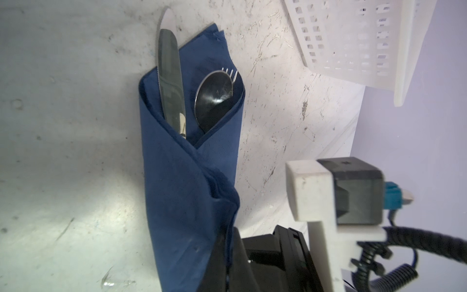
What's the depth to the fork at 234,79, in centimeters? 14.7 centimeters.
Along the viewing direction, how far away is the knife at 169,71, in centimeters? 11.3 centimeters.
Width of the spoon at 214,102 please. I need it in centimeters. 4.2 centimeters.
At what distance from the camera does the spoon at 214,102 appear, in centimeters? 13.7 centimeters.
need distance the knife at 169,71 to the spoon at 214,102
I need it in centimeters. 4.1 centimeters.
